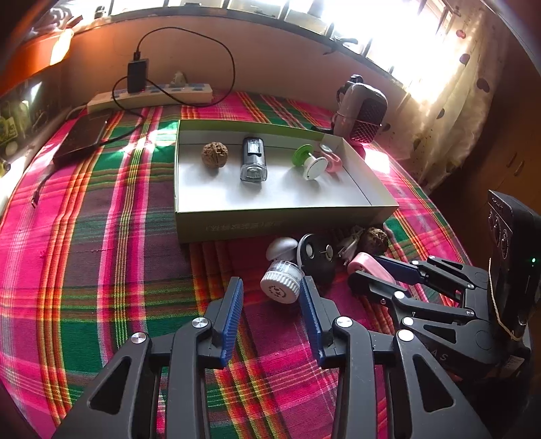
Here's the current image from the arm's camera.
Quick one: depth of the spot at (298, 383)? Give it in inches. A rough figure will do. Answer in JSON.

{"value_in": 4}

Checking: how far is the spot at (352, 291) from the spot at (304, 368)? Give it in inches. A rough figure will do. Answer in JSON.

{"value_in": 3}

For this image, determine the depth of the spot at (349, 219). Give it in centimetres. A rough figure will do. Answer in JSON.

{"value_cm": 20}

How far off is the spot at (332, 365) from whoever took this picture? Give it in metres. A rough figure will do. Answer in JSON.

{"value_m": 0.06}

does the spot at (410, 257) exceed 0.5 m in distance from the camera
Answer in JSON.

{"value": false}

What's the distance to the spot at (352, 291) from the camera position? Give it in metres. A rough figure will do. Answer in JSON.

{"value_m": 0.17}

